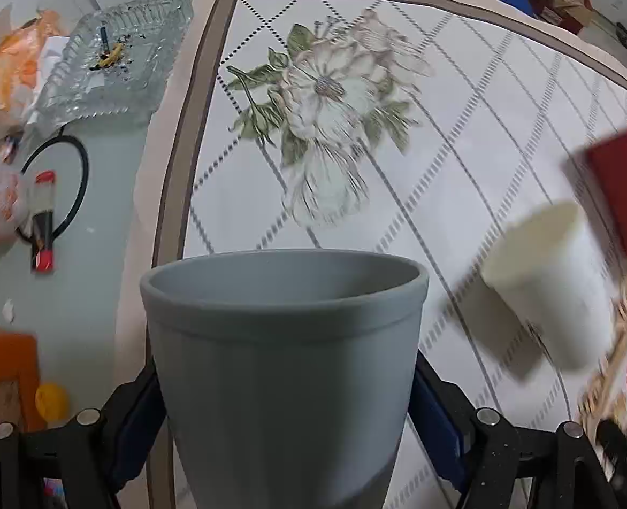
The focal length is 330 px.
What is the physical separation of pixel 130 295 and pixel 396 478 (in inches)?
8.26

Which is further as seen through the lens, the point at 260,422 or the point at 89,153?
the point at 89,153

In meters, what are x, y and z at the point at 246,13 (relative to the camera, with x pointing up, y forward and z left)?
(0.211, 0.225, 0.053)

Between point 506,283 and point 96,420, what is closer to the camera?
point 96,420

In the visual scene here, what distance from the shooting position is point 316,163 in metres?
0.202

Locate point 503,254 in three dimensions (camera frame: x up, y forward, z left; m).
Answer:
(0.000, 0.176, -0.116)

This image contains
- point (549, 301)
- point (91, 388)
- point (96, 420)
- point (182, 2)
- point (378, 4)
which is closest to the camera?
point (96, 420)

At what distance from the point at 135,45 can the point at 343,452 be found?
0.314 metres

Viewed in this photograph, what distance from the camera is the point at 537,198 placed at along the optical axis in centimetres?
20.1

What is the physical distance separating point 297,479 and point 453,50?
0.993 feet

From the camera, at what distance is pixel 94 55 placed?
0.208 meters

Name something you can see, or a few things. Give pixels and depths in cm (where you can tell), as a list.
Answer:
- white cup [546,283]: 13.2 cm
- glass ashtray [119,57]
- lighter [43,217]: 19.0 cm
- grey cup [284,378]: 6.6 cm

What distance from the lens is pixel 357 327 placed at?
2.74 inches

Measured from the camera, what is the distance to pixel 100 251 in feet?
0.643

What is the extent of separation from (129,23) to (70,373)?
0.307 metres

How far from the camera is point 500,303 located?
0.622 ft

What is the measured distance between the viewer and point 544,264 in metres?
0.129

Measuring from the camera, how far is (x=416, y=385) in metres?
0.095
